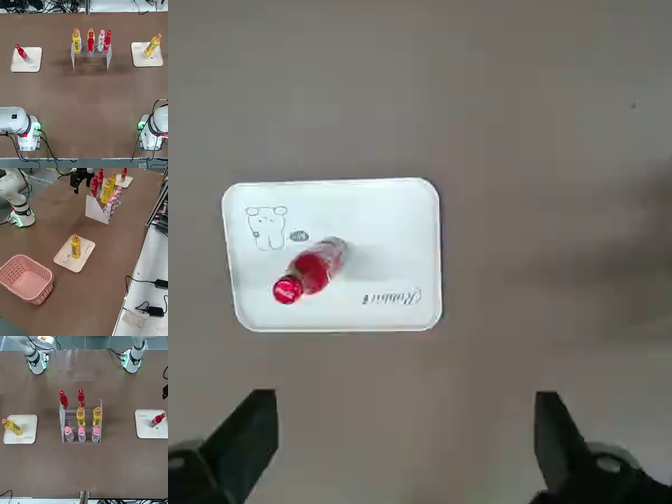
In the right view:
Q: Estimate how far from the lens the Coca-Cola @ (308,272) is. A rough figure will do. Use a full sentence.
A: The Coca-Cola @ (308,272) sits 20 inches from the camera.
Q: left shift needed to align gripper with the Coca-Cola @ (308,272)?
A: yes
